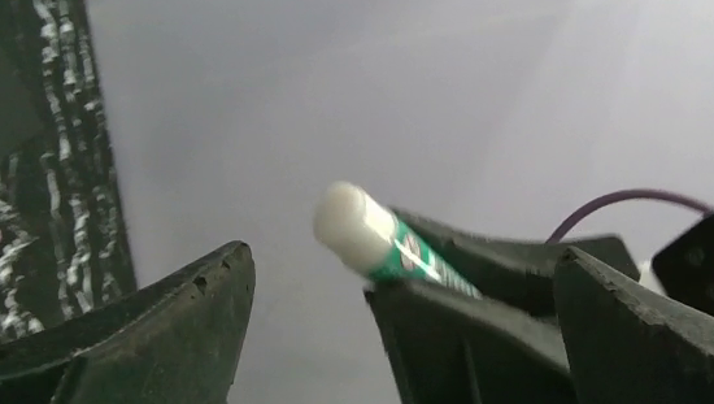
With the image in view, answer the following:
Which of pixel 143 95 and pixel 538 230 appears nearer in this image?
pixel 538 230

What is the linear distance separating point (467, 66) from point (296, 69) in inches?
10.17

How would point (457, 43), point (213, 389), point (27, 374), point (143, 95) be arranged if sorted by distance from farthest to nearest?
point (143, 95), point (457, 43), point (213, 389), point (27, 374)

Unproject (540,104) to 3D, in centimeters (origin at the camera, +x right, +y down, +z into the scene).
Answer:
(26.6, -14.1, 78.6)

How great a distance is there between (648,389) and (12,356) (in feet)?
0.307

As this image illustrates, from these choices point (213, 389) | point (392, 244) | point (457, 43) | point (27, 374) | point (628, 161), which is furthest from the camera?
point (457, 43)

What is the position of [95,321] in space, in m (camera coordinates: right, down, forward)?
(-0.042, 0.019, 0.096)

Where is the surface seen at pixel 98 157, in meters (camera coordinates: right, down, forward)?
(-0.360, -0.063, 0.819)

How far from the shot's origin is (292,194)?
33.68 inches

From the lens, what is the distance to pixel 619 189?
2.510ft

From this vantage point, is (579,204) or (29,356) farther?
(579,204)

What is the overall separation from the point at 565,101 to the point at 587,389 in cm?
73.1

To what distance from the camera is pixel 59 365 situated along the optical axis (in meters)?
0.074

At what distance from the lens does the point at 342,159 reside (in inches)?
33.20

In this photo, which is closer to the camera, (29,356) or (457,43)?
(29,356)

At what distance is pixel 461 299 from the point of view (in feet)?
0.543

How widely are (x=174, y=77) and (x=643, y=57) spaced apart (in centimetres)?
69.9

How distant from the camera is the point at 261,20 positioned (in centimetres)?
87.0

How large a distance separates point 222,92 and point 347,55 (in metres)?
0.199

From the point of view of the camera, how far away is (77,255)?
2.409 ft

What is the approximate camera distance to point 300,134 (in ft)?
2.805

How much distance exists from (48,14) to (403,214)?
0.774 metres

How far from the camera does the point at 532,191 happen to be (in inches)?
30.99
